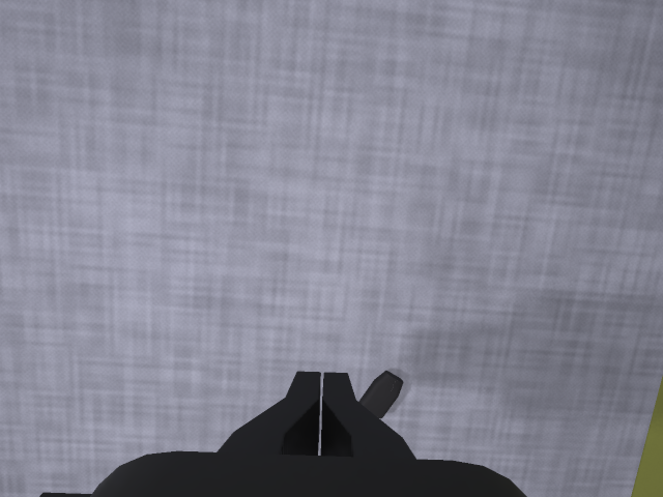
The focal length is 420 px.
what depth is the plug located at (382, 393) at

17.2 cm.

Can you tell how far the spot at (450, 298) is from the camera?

17.1 cm.

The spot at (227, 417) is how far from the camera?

17.7 cm.

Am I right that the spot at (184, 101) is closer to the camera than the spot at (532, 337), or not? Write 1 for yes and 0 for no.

1

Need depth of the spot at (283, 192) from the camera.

15.9 cm.

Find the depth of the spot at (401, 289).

16.9 cm.

